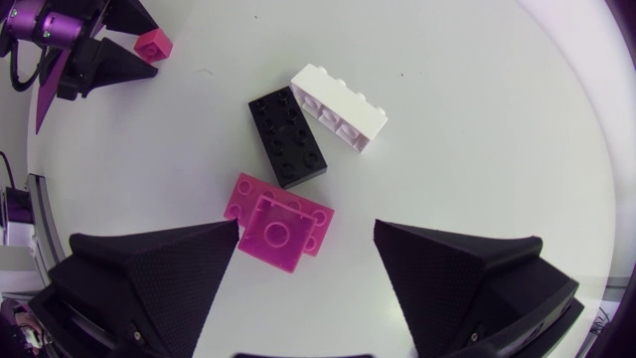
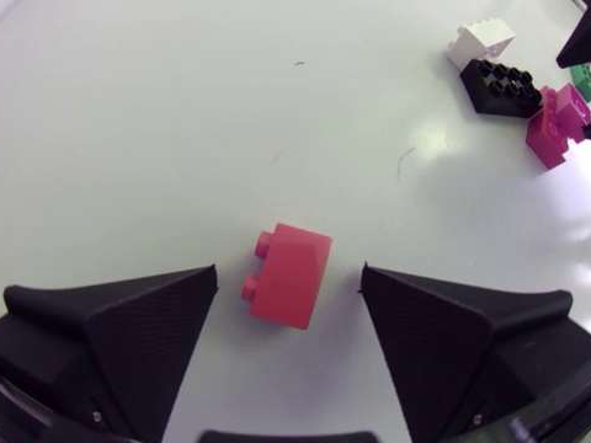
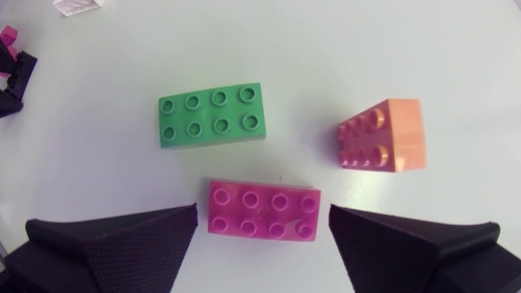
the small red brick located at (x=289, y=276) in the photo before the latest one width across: 2.0 centimeters
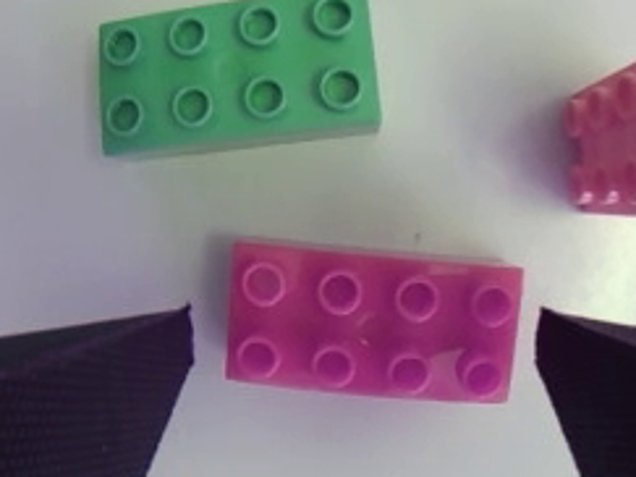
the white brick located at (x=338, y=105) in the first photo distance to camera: 13.3 centimeters
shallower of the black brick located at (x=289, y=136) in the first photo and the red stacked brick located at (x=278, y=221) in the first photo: the red stacked brick
